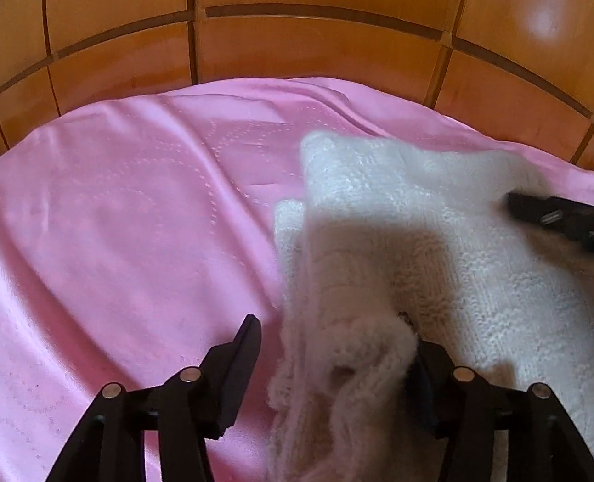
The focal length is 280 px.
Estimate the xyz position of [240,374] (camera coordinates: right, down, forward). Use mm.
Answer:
(-20, 45, 87)

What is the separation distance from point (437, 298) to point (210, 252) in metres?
0.142

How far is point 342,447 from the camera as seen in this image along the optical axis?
0.244 ft

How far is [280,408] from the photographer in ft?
0.382

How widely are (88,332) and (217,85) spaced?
351 millimetres

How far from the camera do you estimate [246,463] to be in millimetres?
104

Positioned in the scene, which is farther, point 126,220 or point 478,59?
point 478,59

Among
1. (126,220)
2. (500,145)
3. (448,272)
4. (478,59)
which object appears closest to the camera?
(448,272)

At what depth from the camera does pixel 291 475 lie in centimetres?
7.9

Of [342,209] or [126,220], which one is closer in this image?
[342,209]

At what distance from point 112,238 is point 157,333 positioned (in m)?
0.094

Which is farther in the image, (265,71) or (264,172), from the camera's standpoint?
(265,71)

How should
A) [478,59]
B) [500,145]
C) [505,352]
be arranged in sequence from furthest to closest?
[500,145] → [478,59] → [505,352]

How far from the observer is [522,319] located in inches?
3.60

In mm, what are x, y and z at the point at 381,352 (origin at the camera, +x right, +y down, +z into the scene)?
(26, 35, 81)

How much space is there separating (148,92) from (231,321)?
43.1cm

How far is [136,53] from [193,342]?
0.446m

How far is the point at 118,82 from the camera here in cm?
36.0

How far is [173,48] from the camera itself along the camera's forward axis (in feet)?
1.083

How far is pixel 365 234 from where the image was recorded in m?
0.123

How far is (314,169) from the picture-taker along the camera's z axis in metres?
0.157

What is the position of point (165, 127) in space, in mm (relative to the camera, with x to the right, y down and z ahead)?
(-153, -130, 282)

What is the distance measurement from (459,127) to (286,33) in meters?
0.292
